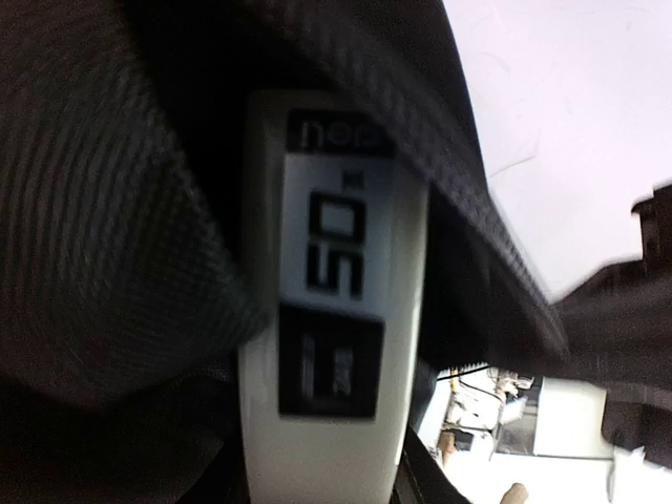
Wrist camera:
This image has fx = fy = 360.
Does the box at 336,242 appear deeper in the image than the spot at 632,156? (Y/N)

N.

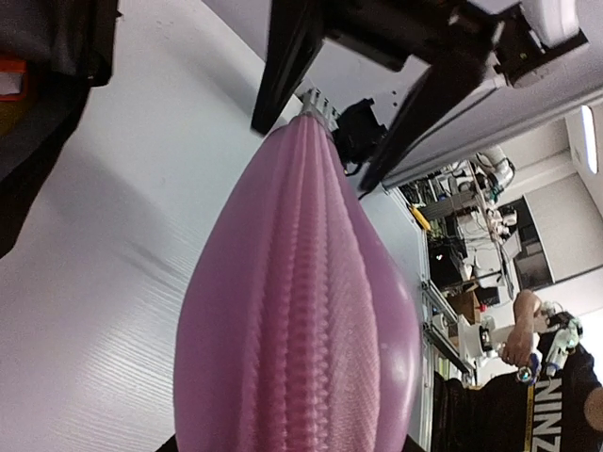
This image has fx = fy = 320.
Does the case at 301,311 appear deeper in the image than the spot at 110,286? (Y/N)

N.

